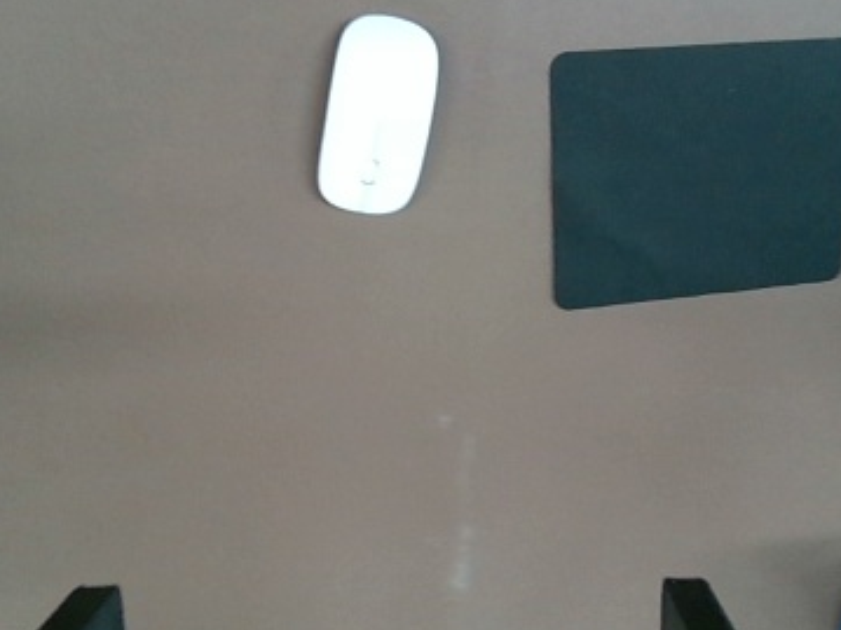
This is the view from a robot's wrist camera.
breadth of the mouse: 6 cm
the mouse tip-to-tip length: 11 cm
